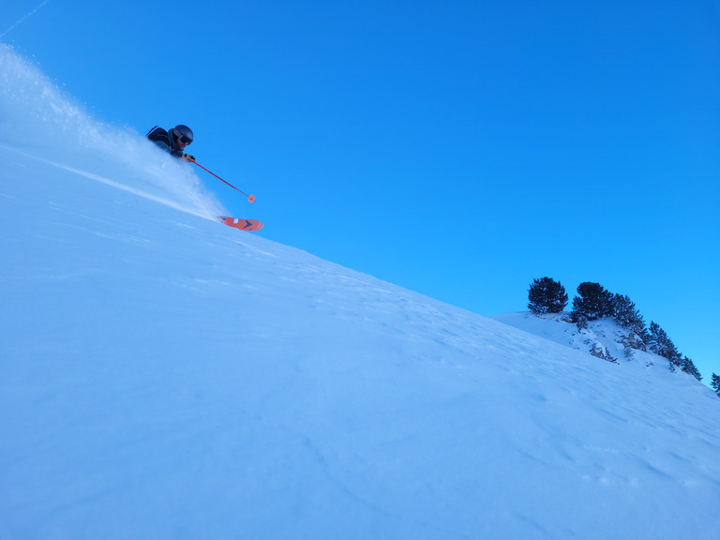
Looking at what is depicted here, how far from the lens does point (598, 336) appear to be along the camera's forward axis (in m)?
22.9

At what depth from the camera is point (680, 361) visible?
71.1 feet

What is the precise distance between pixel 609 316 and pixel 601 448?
2936cm

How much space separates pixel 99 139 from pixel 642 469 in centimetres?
1214

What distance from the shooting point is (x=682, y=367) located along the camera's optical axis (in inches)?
851

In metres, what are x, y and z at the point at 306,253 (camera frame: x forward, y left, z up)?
(8.34, 1.29, 0.39)

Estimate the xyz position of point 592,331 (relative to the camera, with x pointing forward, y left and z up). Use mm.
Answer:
(23516, -15692, -4136)

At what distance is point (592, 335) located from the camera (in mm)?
22219

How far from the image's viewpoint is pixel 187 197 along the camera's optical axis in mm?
9695

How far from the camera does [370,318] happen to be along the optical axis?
362cm

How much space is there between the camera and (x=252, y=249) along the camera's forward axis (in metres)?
5.52

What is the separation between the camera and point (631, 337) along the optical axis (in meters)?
22.3

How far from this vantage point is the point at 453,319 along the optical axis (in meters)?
5.69

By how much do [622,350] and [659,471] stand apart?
921 inches

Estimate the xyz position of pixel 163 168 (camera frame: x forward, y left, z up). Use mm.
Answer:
(9555, 5375, 2784)

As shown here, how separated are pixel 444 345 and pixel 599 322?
2767cm

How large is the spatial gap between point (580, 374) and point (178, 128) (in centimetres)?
1007

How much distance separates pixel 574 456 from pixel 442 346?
1593 mm
